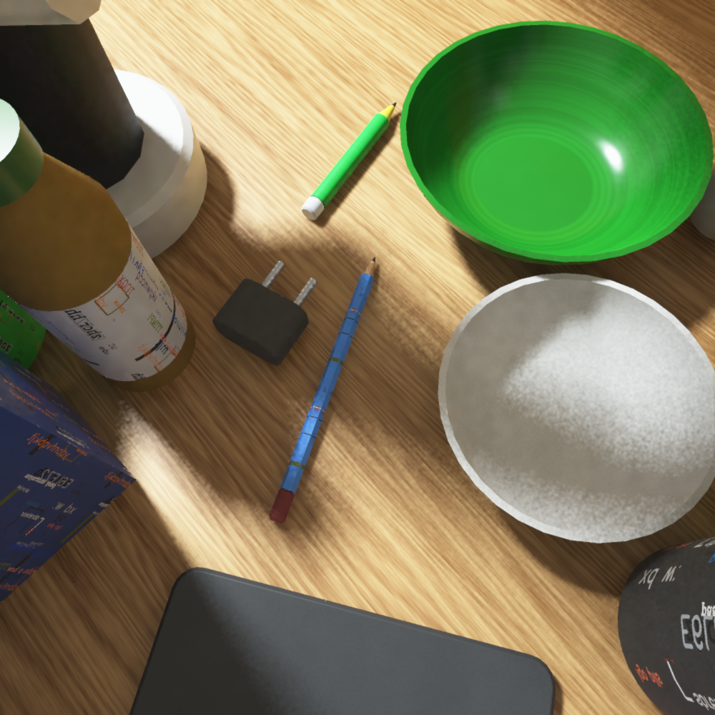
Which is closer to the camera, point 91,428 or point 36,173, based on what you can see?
point 36,173

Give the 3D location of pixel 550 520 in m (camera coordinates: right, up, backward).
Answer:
(0.075, -0.064, -0.234)

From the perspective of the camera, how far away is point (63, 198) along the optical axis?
18.4 centimetres

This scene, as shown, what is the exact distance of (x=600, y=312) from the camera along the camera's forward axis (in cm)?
27.2

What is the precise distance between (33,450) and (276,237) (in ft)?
0.540

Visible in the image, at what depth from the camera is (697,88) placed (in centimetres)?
34.8

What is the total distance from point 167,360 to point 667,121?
10.64 inches

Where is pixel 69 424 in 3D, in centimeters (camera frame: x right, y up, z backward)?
(-11.4, -2.7, -23.8)

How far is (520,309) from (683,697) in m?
0.157

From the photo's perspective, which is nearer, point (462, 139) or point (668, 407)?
point (668, 407)

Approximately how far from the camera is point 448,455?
0.269 m

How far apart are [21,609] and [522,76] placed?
353mm

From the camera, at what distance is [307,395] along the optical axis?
0.923 feet

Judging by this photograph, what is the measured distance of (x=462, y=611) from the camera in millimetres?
244

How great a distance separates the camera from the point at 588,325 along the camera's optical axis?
0.276 meters

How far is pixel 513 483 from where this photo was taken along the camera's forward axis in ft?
0.829

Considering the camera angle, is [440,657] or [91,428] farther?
[91,428]
